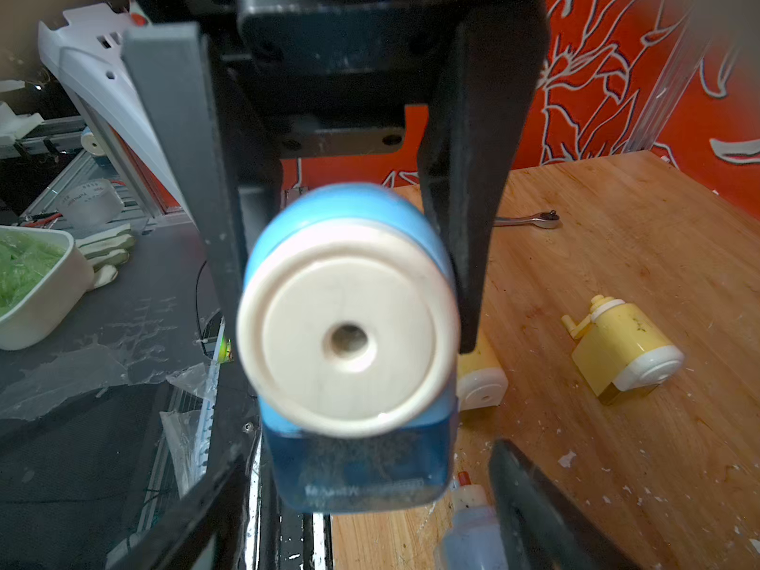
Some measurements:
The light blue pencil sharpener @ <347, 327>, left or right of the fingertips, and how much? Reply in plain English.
About 0.005 m left, I think.
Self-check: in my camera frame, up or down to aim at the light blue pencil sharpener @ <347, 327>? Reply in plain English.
Looks like up.
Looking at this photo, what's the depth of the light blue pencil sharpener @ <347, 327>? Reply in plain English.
Depth: 0.069 m.
